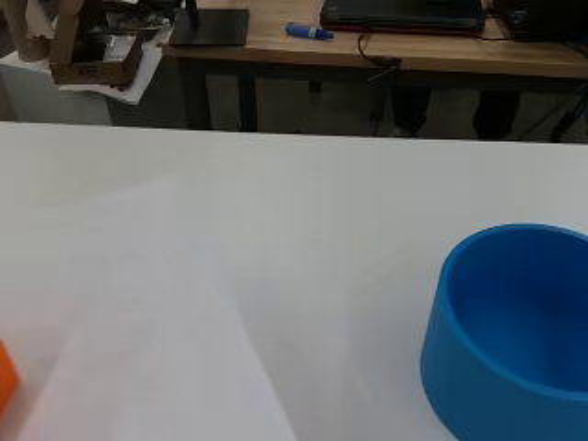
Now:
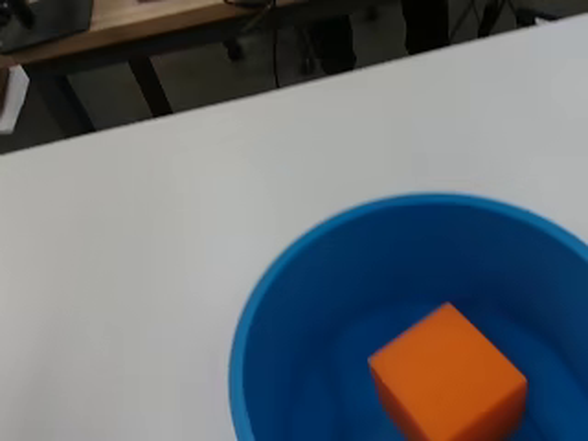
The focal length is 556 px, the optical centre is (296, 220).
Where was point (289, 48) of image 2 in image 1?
[363, 96]
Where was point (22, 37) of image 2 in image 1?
[189, 36]
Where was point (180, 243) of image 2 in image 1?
[353, 223]
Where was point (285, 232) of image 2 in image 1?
[428, 235]
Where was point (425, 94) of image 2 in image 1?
[535, 169]
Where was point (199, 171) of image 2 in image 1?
[365, 179]
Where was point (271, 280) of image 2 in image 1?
[462, 250]
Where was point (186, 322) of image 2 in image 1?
[358, 273]
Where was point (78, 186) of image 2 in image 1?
[274, 167]
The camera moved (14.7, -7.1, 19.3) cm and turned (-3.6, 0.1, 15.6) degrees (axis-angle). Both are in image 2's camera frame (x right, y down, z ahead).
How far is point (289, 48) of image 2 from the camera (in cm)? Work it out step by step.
In image 1: (363, 96)
Lens distortion: small
Without the rotation = (363, 96) rotated by (3.6, -0.1, -15.6) degrees = (322, 46)
Shift in x = 322 - 289 = 33 px
Pixels from centre = 322 - 296 = 26 px
Depth = (focal length × move right - pixels from centre × move ahead) / shift = (556 × 14.7 - 26 × 19.3) / 33 = (8173.2 - 501.8) / 33 = 7671.4 / 33 = 232.5 cm
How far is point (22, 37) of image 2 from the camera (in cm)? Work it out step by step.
In image 1: (189, 36)
Lens distortion: small
Without the rotation = (189, 36) rotated by (3.6, -0.1, -15.6) degrees = (134, 34)
Shift in x = 134 - 22 = 112 px
Pixels from centre = 134 - 296 = -162 px
Depth = (focal length × move right - pixels from centre × move ahead) / shift = (556 × 14.7 - (-162) × 19.3) / 112 = (8173.2 - (-3126.6)) / 112 = 11299.8 / 112 = 100.9 cm
